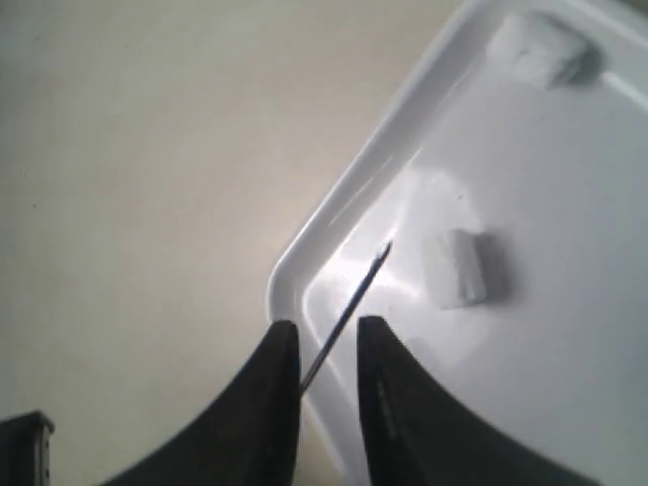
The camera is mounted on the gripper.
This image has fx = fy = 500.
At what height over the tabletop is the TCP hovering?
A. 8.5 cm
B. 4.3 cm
A

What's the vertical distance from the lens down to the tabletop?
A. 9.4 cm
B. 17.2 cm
B

